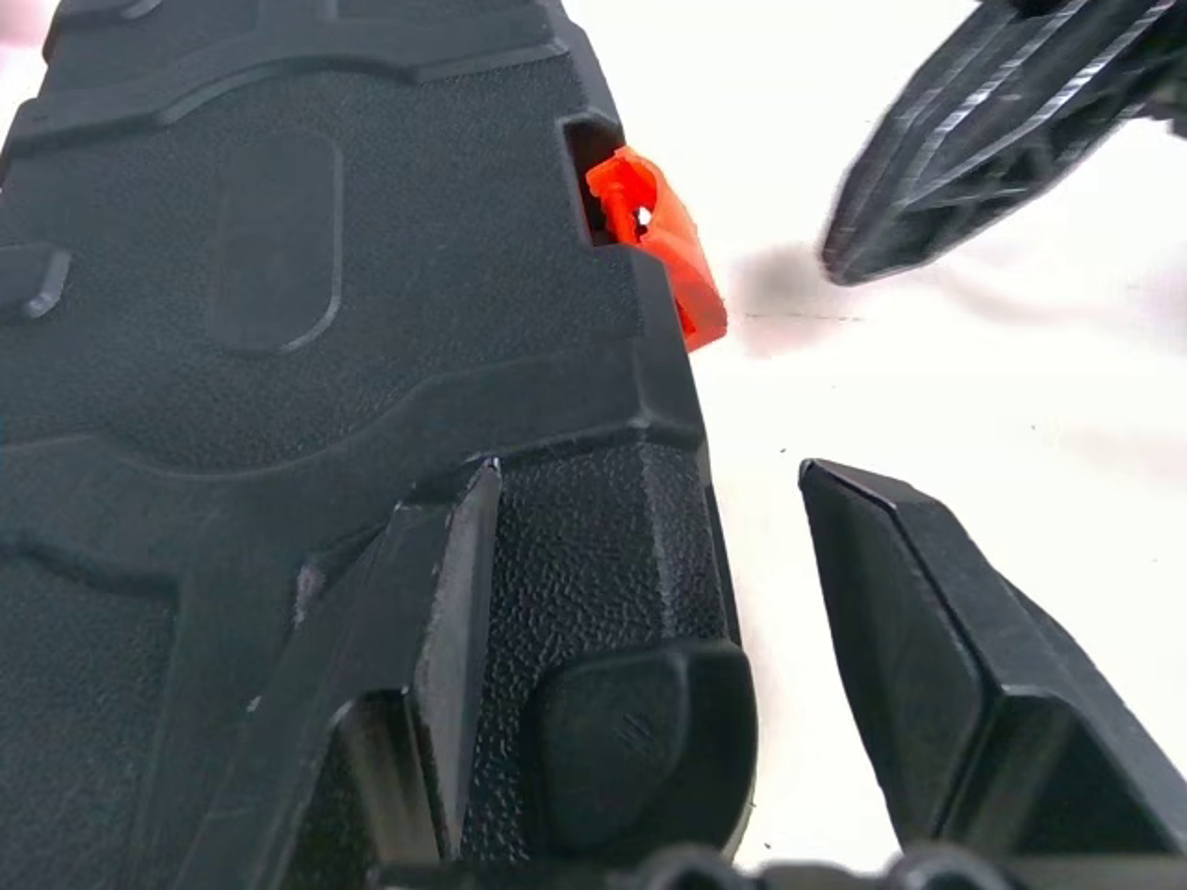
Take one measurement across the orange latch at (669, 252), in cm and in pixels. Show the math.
True size: about 4.1 cm
Edges: (609, 160), (723, 334)
Size in the image = sqrt((723 - 609)^2 + (334 - 160)^2) = 208 px
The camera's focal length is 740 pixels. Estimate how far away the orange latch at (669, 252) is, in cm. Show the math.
Depth = focal length * true size / size in the image = 740 * 4.1 / 208 = 14.6 cm
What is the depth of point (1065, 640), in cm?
6.5
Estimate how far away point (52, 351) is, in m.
0.125
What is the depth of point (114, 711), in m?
0.092
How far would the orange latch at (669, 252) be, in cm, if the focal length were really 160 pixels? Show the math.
Depth = focal length * true size / size in the image = 160 * 4.1 / 208 = 3.2 cm
